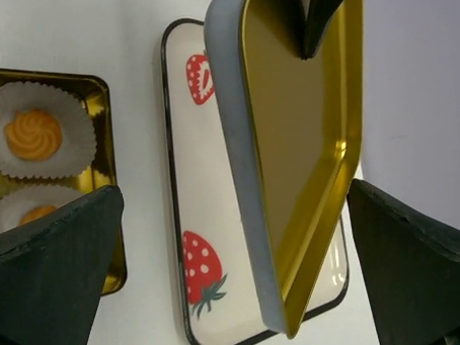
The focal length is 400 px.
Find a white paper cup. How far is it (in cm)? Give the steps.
Location: (15, 96)
Opposite edges: (38, 83), (38, 177)
Span in the image = 177 - 83 = 94 px
Real span: about 7.2 cm
Distance = focal length * real span / span in the image = 400 * 7.2 / 94 = 30.6 cm
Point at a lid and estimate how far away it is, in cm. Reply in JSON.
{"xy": [290, 110], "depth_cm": 20.6}
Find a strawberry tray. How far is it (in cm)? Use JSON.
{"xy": [222, 321], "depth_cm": 41.0}
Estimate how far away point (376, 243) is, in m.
0.12
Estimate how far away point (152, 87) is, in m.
0.41
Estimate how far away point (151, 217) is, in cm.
38.4
